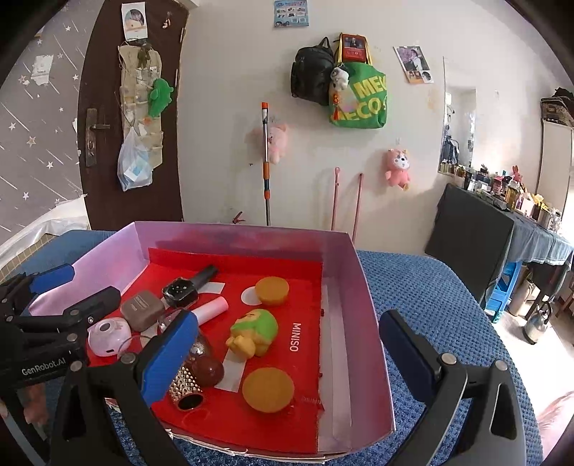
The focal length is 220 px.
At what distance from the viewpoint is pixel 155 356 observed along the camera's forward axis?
66 mm

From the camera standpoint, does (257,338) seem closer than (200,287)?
Yes

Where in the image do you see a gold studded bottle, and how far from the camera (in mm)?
[191,382], 128 mm

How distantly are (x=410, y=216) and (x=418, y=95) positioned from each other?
808mm

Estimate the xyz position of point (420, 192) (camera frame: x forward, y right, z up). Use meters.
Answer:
(1.209, 0.868, 0.369)

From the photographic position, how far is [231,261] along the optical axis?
0.272m

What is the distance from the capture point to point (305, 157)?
120.6 cm

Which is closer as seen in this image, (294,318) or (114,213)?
(294,318)

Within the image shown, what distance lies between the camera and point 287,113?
1087 millimetres

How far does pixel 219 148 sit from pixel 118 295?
131.4cm

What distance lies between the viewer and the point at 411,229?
52.41 inches

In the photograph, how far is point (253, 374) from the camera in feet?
0.473

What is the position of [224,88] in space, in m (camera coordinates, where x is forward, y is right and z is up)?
(1.032, -0.385, 0.978)

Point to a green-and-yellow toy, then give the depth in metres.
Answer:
(255, 332), 0.163 metres

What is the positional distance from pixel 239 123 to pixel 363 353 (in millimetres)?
1344

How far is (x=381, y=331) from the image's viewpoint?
0.101 m

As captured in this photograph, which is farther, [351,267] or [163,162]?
[163,162]

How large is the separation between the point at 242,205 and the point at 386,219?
943mm

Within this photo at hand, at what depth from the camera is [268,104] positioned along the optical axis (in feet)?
3.517
